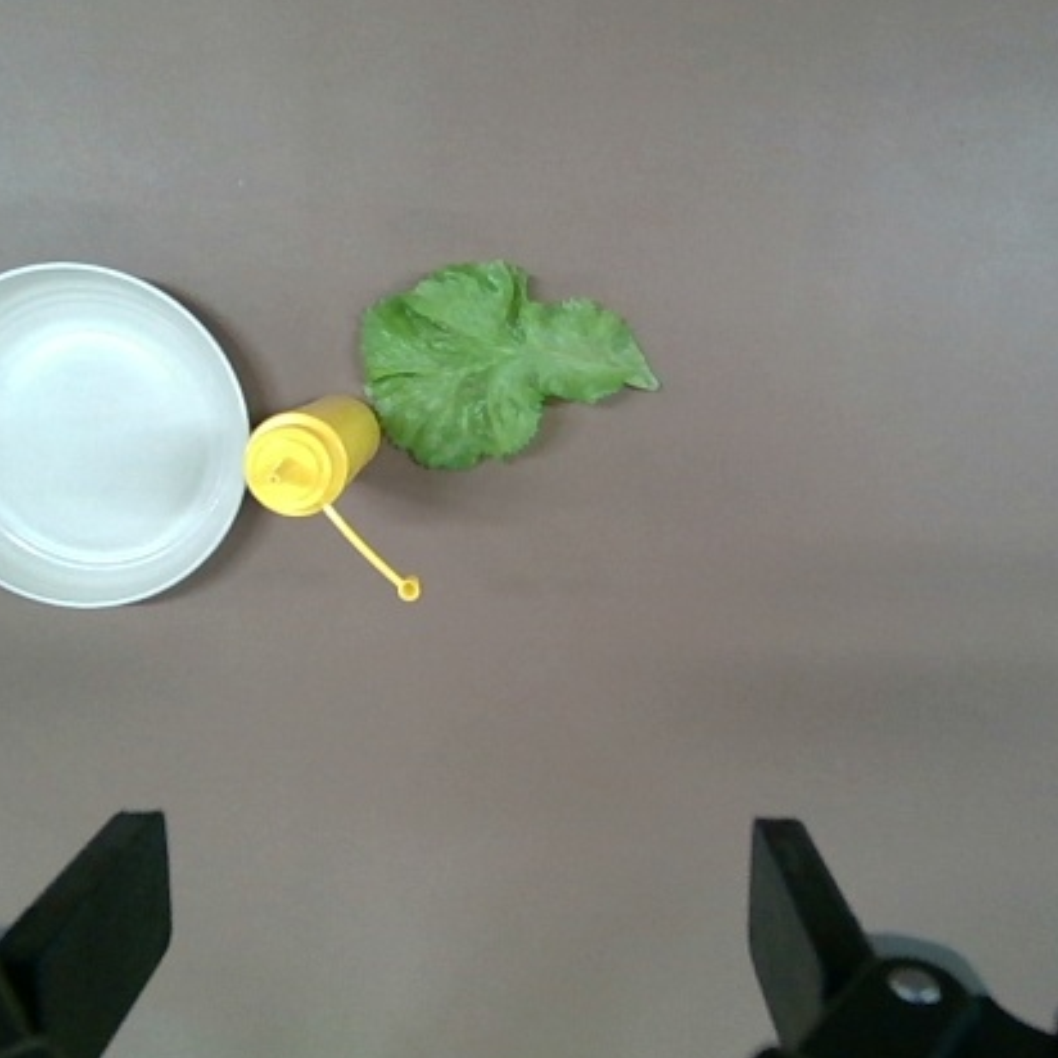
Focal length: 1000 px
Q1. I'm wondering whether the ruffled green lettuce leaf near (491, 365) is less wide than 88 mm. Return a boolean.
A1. false

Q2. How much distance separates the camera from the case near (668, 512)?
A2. case not visible

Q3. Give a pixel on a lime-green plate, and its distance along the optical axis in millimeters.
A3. not visible

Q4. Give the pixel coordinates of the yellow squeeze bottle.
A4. (312, 455)

